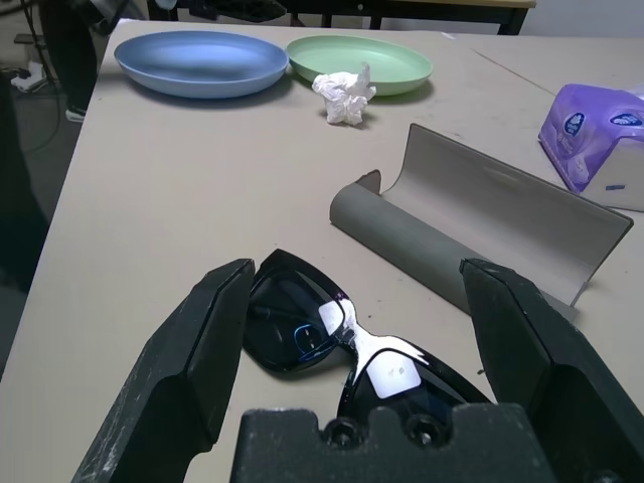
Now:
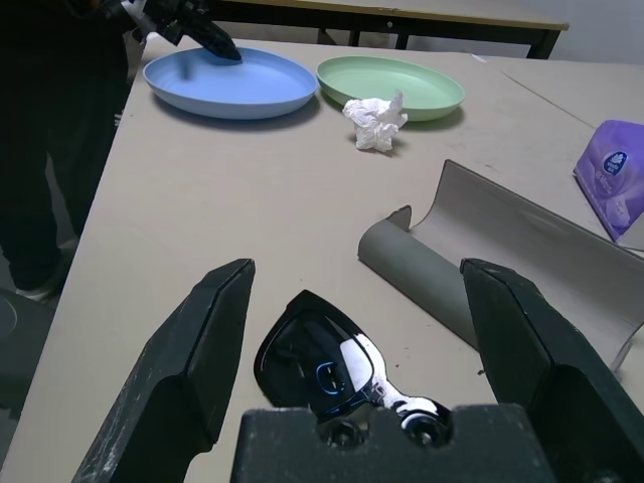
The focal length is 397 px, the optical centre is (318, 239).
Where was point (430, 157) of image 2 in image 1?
[399, 128]
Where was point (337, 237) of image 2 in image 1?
[310, 204]
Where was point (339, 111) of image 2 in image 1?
[309, 87]
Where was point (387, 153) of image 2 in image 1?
[358, 126]
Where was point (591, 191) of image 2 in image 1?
[554, 153]
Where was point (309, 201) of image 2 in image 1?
[282, 172]
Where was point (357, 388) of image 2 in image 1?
[330, 333]
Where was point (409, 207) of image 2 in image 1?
[377, 171]
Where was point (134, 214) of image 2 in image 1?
[108, 190]
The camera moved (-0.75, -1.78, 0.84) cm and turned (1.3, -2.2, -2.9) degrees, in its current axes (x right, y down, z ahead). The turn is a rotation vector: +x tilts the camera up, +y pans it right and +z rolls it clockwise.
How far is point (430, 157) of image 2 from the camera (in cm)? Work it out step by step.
In image 1: (399, 128)
Lens distortion: small
With the camera's turn undone = (399, 128) rotated by (-1.3, 2.2, 2.9) degrees = (420, 141)
Parallax in y = 141 - 157 = -16 px
Pixels from centre = 141 - 239 = -98 px
Depth = (focal length * move down - pixels from centre * move ahead) / parallax = (397 * (-1.78) - (-98) * 0.84) / (-16) = (-706.66 - (-82.32)) / (-16) = -624.34 / (-16) = 39.0 cm
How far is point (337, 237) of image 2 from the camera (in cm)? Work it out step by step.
In image 1: (310, 204)
Lens distortion: small
With the camera's turn undone = (310, 204) rotated by (-1.3, 2.2, 2.9) degrees = (327, 213)
Parallax in y = 213 - 237 = -24 px
Pixels from centre = 213 - 239 = -26 px
Depth = (focal length * move down - pixels from centre * move ahead) / parallax = (397 * (-1.78) - (-26) * 0.84) / (-24) = (-706.66 - (-21.84)) / (-24) = -684.82 / (-24) = 28.5 cm
